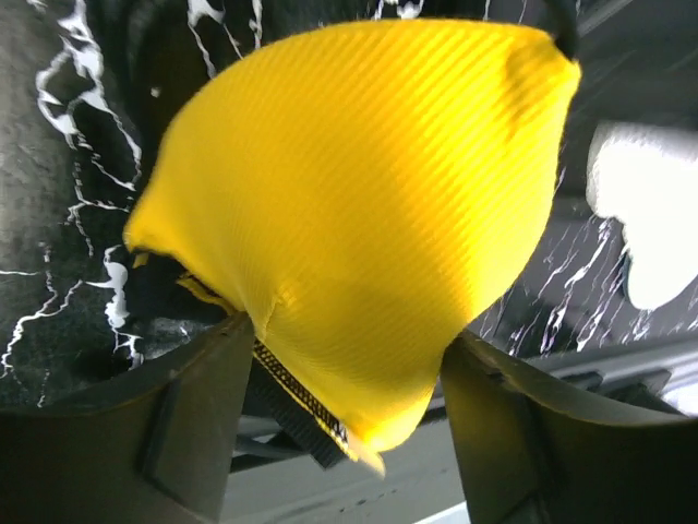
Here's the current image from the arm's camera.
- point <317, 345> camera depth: 12 cm
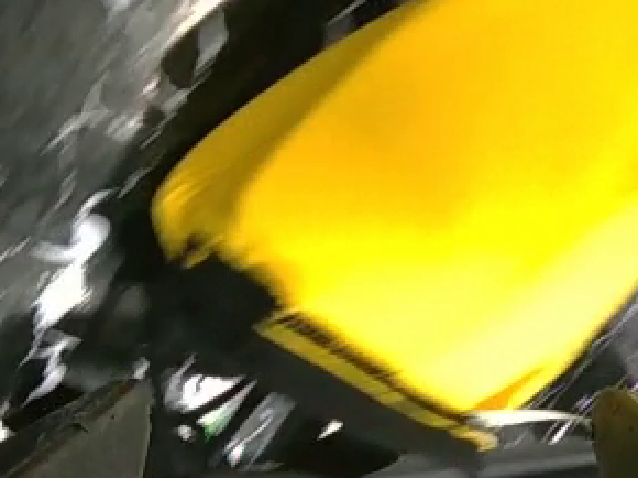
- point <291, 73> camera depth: 16 cm
